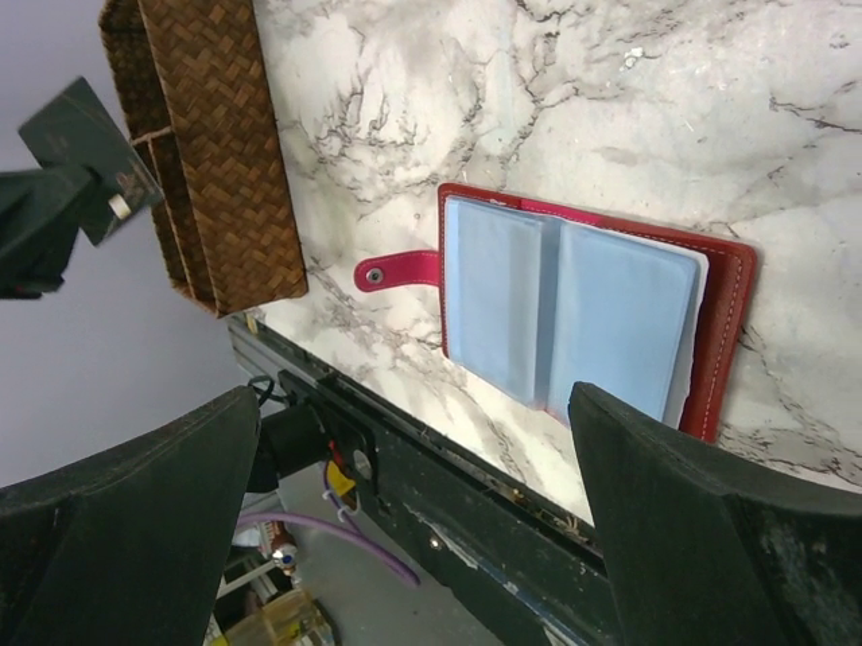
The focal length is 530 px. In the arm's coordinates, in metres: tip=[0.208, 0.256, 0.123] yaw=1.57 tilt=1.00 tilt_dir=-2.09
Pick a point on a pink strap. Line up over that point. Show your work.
Pink strap: at (411, 268)
Spot straight below the gripper: (622, 311)
Offset right in the picture ≈ -0.137 m
Offset up in the picture ≈ -0.020 m (measured in the arm's xy plane; from this camera angle, the point appears above the landing spot)
Picture right, in the arm's axes = (cos(yaw), sin(yaw)) = (cos(1.57), sin(1.57)) = (0.001, 1.000)
Picture up, in the arm's axes = (-sin(yaw), cos(yaw)) = (-1.000, 0.001)
Move = offset right · picture right + offset up · picture up = -0.137 · (0.001, 1.000) + (-0.020) · (-1.000, 0.001) = (0.020, -0.137) m
Goal = tip + move = (0.208, 0.256) + (0.020, -0.137) = (0.228, 0.119) m
Length of the move = √(0.020² + (-0.137)²) = 0.138 m
Lined up to begin with (within 0.02 m)? 0.138 ≥ 0.02, so no
